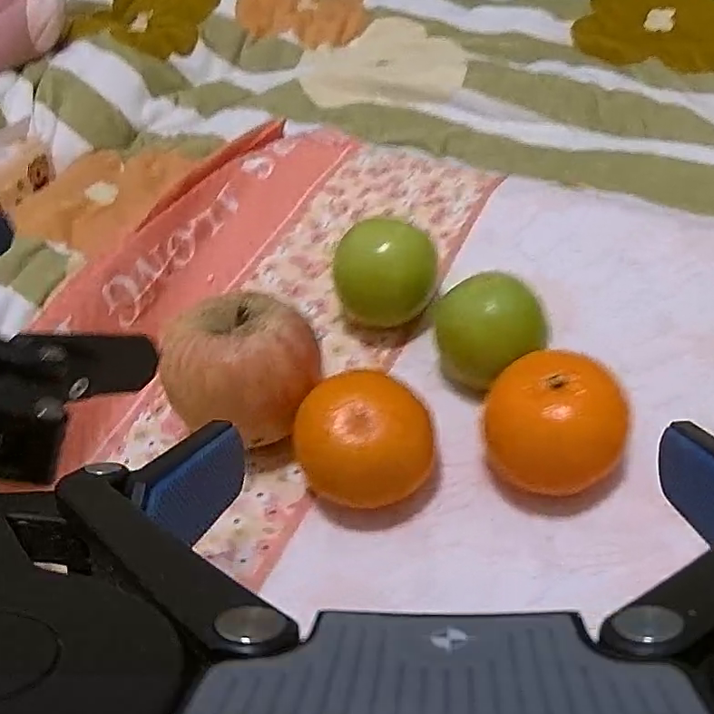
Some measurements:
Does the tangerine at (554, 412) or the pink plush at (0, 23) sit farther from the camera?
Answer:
The pink plush.
